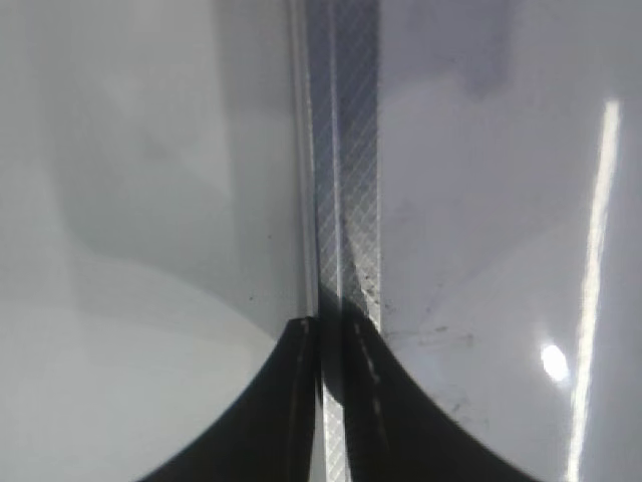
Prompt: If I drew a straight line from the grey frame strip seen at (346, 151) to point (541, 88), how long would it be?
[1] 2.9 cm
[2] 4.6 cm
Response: [2] 4.6 cm

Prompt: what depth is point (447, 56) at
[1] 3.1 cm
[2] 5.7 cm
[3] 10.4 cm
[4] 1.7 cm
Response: [3] 10.4 cm

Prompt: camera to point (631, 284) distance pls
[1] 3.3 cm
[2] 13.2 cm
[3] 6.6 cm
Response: [2] 13.2 cm

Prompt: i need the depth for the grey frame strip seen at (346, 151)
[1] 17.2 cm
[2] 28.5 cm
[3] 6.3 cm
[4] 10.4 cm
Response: [4] 10.4 cm

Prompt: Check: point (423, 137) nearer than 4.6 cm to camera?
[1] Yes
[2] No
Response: [2] No

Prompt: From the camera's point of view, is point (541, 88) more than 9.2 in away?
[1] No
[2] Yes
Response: [1] No

